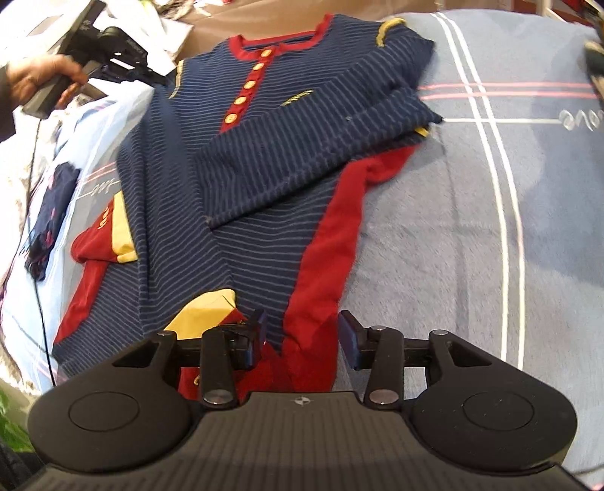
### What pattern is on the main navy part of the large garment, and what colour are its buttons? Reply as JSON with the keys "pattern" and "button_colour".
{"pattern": "thin light stripes", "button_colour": "yellow"}

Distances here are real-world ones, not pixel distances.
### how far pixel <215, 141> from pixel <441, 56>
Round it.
24 cm.

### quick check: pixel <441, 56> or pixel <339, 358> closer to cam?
Pixel <339, 358>.

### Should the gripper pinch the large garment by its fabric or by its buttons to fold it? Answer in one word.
Fabric

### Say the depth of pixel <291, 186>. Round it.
20 cm.

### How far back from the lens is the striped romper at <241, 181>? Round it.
22 cm.

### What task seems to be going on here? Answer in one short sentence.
Someone seems to be folding clothes on a bed using hand-held grippers.

